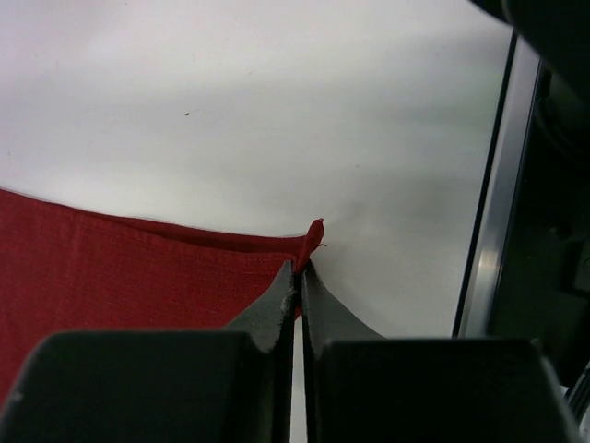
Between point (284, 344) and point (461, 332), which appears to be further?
point (461, 332)

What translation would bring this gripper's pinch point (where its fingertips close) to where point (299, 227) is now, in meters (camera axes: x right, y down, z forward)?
(0.001, -0.017, 0.031)

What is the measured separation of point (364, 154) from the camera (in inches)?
6.75

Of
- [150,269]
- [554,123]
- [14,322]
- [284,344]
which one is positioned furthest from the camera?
[14,322]

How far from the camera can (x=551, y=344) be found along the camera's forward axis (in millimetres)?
118

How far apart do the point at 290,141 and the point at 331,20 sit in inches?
2.80

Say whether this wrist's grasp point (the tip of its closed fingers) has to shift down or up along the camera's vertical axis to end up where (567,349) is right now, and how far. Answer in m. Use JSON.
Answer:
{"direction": "down", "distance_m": 0.022}

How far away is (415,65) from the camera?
16.8 cm

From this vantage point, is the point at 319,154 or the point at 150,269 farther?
the point at 150,269

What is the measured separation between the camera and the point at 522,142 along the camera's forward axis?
137 mm

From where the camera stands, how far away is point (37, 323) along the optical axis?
10.55 inches

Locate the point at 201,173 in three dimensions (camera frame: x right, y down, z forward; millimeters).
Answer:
(-60, -31, 220)

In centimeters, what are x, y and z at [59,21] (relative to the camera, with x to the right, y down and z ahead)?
(-24.2, -20.2, 35.9)

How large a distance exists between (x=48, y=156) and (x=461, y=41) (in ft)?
1.087

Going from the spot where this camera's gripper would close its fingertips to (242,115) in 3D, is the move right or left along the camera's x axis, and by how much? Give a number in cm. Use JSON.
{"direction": "left", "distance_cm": 3.2}

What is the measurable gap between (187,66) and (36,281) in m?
0.204

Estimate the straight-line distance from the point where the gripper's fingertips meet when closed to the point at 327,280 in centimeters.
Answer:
2.4

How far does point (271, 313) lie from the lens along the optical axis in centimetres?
9.3

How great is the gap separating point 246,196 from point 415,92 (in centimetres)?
10.0

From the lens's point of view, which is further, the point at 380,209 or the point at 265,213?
the point at 265,213

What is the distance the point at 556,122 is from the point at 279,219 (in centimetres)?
12.2

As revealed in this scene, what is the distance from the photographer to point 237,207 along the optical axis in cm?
20.1

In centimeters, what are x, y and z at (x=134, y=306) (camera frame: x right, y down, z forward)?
(-10.2, 5.1, 22.1)

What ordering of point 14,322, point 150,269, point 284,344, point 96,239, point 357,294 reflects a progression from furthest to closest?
point 14,322 → point 96,239 → point 150,269 → point 357,294 → point 284,344

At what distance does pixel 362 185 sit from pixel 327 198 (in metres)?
0.018

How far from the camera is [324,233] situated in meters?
0.173

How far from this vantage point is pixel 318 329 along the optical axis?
0.082 metres
